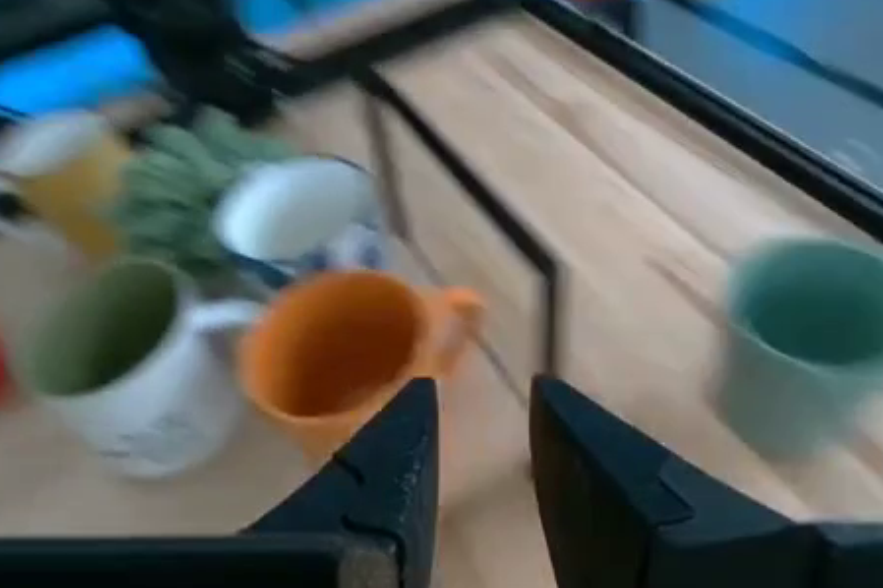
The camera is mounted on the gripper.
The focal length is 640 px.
distance camera the orange mug at [354, 333]
No need to be exact. Reply in plain English. 33 cm or so.
Planning a pinch grasp on the white mug at [105, 360]: how wide is it? No need to be exact. Reply in plain English. 12 cm
